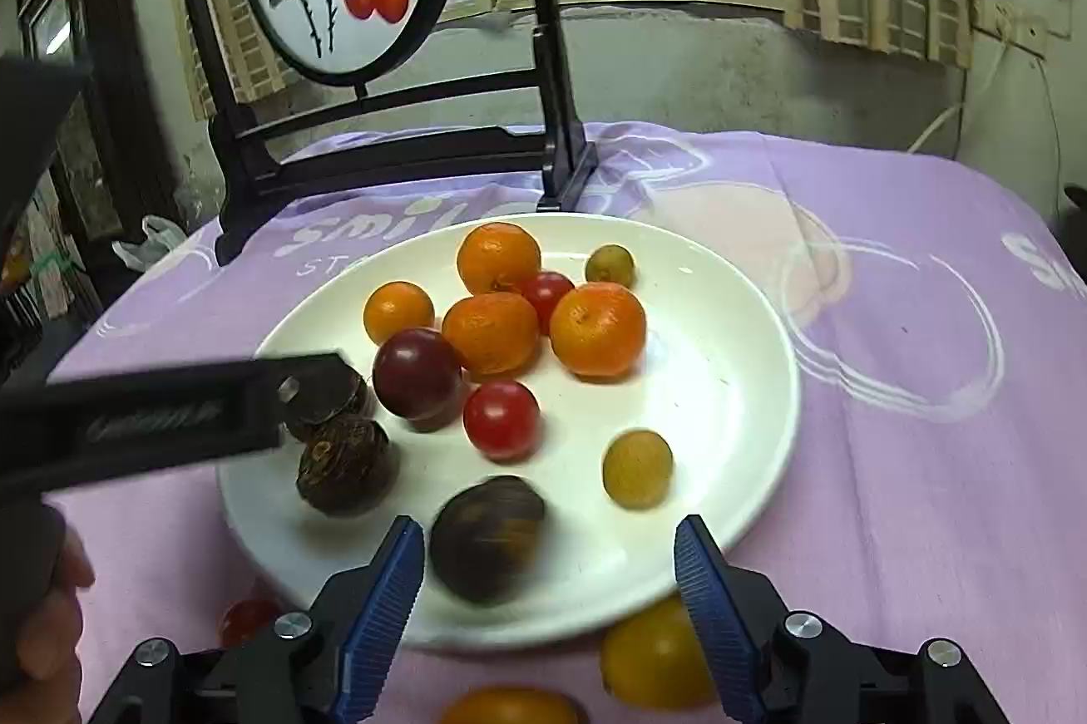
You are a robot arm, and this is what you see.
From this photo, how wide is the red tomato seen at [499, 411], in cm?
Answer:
Approximately 2.9 centimeters.
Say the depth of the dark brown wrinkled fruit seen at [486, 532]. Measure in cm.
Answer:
Approximately 14.4 centimeters.
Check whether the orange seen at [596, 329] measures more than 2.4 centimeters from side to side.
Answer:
Yes.
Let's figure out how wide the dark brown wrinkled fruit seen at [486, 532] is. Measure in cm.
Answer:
Approximately 3.1 centimeters.
